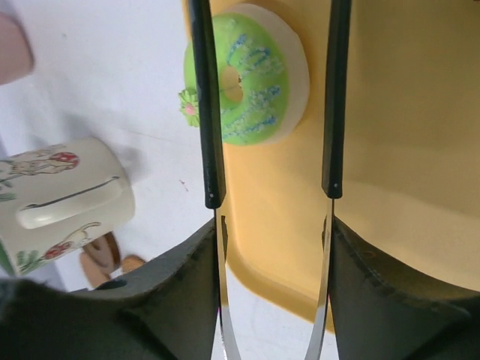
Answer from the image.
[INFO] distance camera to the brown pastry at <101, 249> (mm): 426
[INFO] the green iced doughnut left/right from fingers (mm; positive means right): -5
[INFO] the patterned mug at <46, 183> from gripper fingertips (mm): 228
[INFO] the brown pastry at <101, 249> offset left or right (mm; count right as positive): -233
